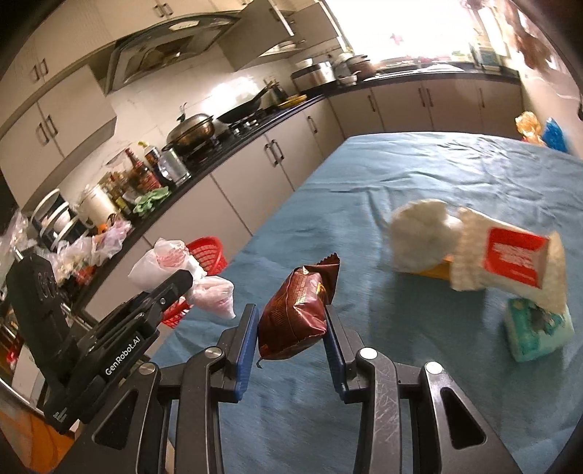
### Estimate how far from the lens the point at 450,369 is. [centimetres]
11.8 centimetres.

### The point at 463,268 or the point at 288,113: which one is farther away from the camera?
The point at 288,113 is the more distant one.

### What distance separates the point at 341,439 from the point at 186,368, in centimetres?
13.4 centimetres or so.

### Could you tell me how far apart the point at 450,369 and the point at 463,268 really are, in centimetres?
8.1 centimetres

